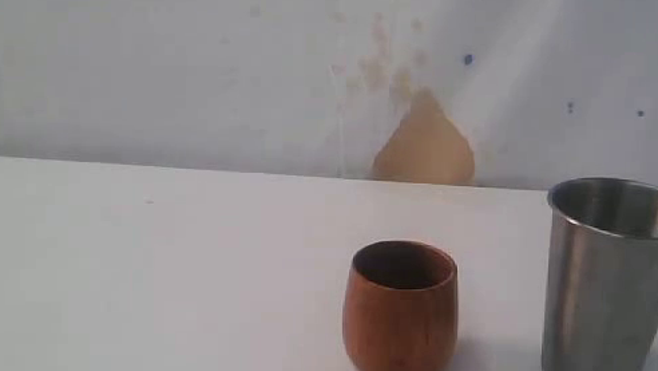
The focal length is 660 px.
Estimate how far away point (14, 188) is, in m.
0.66
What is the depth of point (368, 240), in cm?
59.2
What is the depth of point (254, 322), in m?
0.47
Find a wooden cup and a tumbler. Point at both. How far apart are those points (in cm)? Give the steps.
Wooden cup: at (401, 311), depth ≈ 37.5 cm
Tumbler: at (615, 287), depth ≈ 35.3 cm
Gap in the image plane ≈ 11.4 cm
Depth gap = 37.5 - 35.3 = 2.2 cm
Distance = √(gap in the image plane² + depth gap²) = √(11.4² + 2.2²) = 11.6 cm
